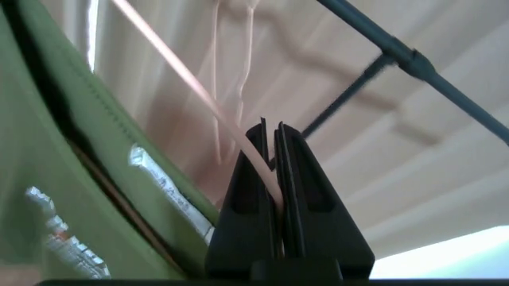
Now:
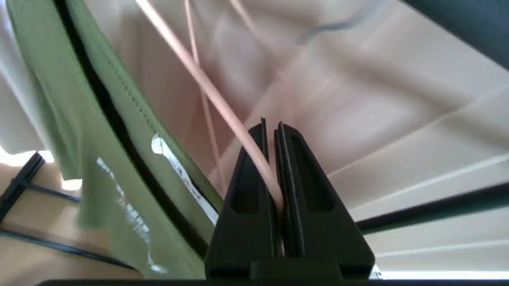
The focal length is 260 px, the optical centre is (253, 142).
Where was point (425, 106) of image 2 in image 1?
[339, 77]
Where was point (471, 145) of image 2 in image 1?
[375, 112]
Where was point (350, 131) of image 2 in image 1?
[295, 99]
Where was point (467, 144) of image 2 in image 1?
[372, 111]
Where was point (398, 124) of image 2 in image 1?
[326, 92]
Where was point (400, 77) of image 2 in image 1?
[319, 52]
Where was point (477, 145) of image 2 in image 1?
[378, 112]
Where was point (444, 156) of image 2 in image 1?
[361, 124]
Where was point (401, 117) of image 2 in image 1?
[326, 85]
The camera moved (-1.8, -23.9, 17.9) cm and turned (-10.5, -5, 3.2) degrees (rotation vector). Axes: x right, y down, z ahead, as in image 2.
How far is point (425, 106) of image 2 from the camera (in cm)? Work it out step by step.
In image 1: (339, 77)
Lens distortion: small
With the camera's turn undone = (339, 77) rotated by (10.5, 5, -3.2) degrees = (366, 14)
Disparity in y = 14 − 106 = -92 px
Pixels from centre = 14 − 142 = -128 px
Depth = (focal length × move down − pixels from centre × move ahead) ÷ disparity = (260 × (-23.9) − (-128) × 17.9) ÷ (-92) = (-6214 − (-2291.2)) ÷ (-92) = -3922.8 ÷ (-92) = 42.6 cm
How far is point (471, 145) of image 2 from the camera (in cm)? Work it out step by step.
In image 1: (375, 112)
Lens distortion: small
With the camera's turn undone = (375, 112) rotated by (10.5, 5, -3.2) degrees = (407, 51)
Disparity in y = 51 − 145 = -94 px
Pixels from centre = 51 − 142 = -91 px
Depth = (focal length × move down − pixels from centre × move ahead) ÷ disparity = (260 × (-23.9) − (-91) × 17.9) ÷ (-94) = (-6214 − (-1628.9)) ÷ (-94) = -4585.1 ÷ (-94) = 48.8 cm
